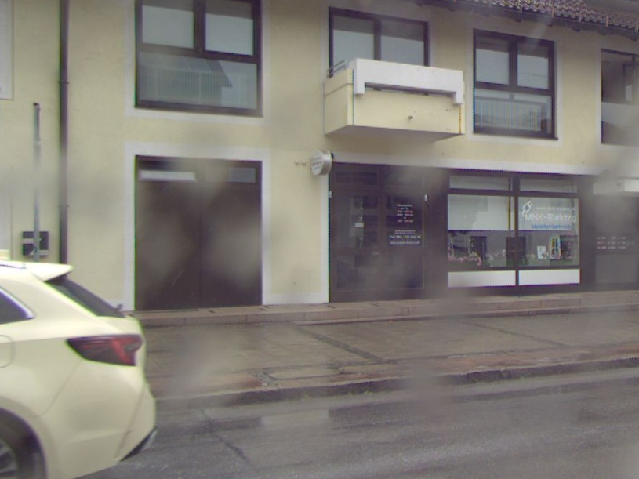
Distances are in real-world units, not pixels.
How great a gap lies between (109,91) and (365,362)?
7.30 m

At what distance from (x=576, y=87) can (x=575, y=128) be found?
94 centimetres

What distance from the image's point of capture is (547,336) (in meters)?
11.2

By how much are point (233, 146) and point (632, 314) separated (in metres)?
7.93

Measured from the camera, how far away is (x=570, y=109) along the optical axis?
17049 millimetres

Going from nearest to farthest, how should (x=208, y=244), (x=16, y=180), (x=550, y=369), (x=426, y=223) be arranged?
(x=550, y=369) < (x=16, y=180) < (x=208, y=244) < (x=426, y=223)

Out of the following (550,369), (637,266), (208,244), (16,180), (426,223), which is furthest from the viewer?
(637,266)

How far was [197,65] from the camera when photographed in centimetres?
1459

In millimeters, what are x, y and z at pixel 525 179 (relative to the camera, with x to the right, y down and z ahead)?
(4675, -1314, 17001)

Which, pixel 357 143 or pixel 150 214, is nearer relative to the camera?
pixel 150 214

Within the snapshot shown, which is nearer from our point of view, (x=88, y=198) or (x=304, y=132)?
(x=88, y=198)

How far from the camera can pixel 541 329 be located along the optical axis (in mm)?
11932

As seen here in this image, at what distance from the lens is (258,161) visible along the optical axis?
14.7 m

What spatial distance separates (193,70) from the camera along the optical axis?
47.9ft

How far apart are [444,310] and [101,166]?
641 centimetres

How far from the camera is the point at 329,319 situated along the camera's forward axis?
13.4 m

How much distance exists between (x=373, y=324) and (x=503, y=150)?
5821 millimetres

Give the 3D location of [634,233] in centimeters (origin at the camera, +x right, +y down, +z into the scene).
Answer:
(763, -14, 1777)

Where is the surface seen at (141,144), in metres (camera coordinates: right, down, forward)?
(-2.98, -1.57, 14.04)

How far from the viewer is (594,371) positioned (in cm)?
896

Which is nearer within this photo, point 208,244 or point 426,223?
point 208,244

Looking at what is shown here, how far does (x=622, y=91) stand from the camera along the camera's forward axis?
19.9 m

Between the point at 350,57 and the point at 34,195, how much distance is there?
5.65 meters
